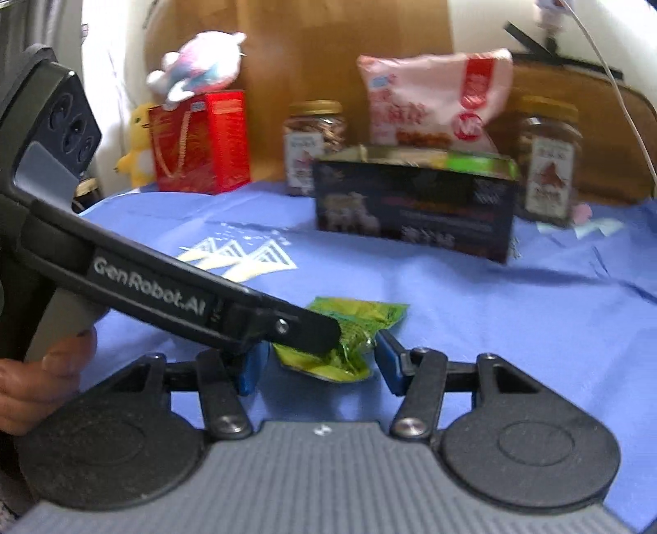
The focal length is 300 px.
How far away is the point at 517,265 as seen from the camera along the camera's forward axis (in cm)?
22.7

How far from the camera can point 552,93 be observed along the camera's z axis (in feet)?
0.99

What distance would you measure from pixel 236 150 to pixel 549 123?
0.53 metres

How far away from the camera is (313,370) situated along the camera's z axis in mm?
147

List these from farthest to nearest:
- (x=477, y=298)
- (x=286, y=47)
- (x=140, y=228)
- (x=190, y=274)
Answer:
(x=286, y=47), (x=140, y=228), (x=477, y=298), (x=190, y=274)

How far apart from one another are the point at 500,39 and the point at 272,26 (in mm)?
417

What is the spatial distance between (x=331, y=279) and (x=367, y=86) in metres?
0.35

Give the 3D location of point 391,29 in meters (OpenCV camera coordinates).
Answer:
(0.116, -0.384, 0.382)

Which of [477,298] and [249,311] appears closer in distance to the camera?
[249,311]

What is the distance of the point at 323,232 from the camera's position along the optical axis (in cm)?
31.4

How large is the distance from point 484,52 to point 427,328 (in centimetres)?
44.5

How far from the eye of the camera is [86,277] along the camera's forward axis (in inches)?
2.57

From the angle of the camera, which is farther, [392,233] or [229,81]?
[229,81]

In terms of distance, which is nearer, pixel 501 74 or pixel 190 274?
pixel 190 274

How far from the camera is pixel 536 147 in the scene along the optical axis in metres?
0.29

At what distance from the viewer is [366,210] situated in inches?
11.45

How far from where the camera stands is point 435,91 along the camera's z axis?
358 mm

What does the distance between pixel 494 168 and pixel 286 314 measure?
0.32m

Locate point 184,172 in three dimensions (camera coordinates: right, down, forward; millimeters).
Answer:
(-276, -187, 557)

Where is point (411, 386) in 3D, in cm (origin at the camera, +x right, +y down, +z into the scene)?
(2.4, 3.2, 7.4)

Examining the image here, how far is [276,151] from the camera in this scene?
23.34 inches

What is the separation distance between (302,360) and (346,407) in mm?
33

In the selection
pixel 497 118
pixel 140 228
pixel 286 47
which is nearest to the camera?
pixel 497 118
